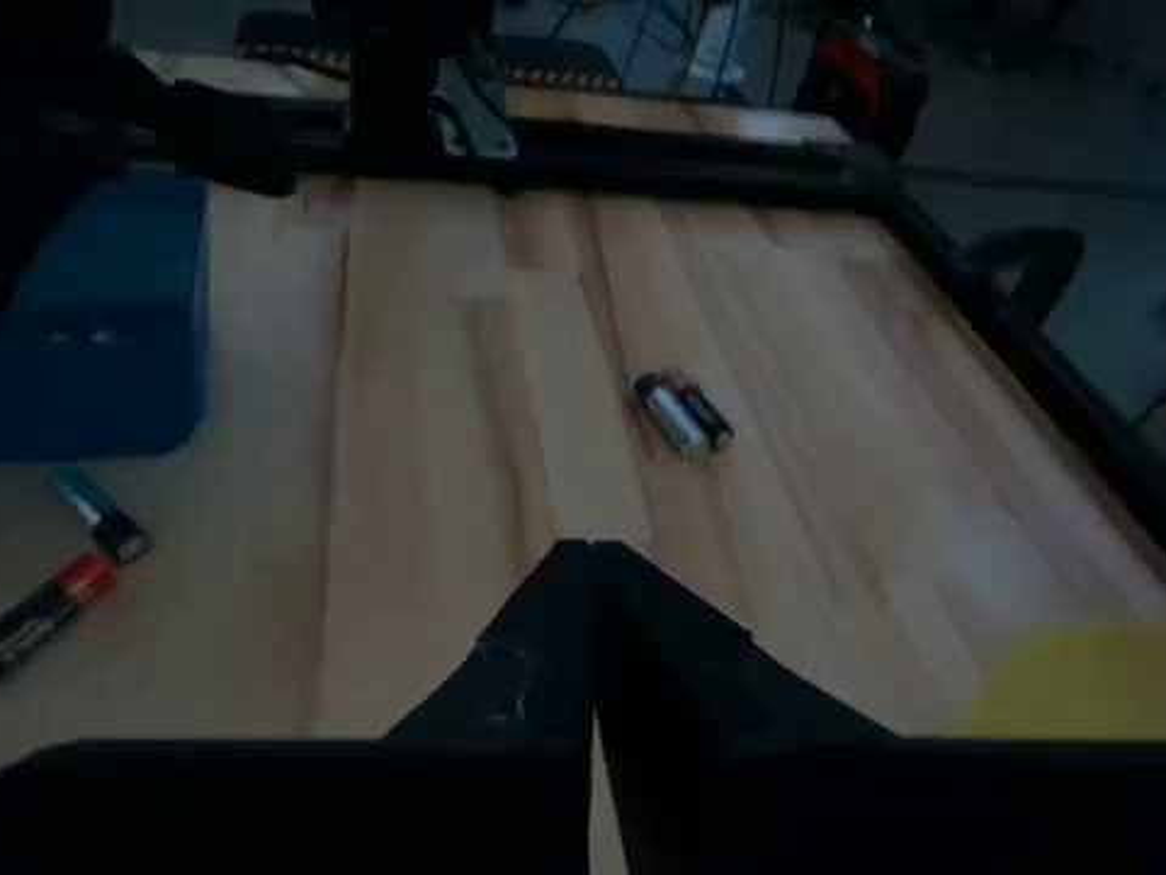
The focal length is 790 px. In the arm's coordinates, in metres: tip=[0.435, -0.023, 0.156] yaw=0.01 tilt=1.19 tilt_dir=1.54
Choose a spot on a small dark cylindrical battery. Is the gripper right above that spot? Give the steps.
Small dark cylindrical battery: pixel (37, 618)
Where the gripper would land: below the picture
Gap right in the picture ~ -0.152 m
Gap up in the picture ~ 0.083 m
Picture right, in the arm's axes = (cos(yaw), sin(yaw)) = (cos(0.01), sin(0.01)) = (1.000, 0.010)
Picture up, in the arm's axes = (-sin(yaw), cos(yaw)) = (-0.010, 1.000)
Move = gap right * picture right + gap up * picture up = -0.152 * (1.000, 0.010) + 0.083 * (-0.010, 1.000) = (-0.153, 0.081) m
Target = tip + move = (0.435, -0.023) + (-0.153, 0.081) = (0.282, 0.058) m
Distance to move = sqrt((-0.153)**2 + 0.081**2) = 0.173 m
Lined up (within 0.02 m)? 0.173 >= 0.02, so no
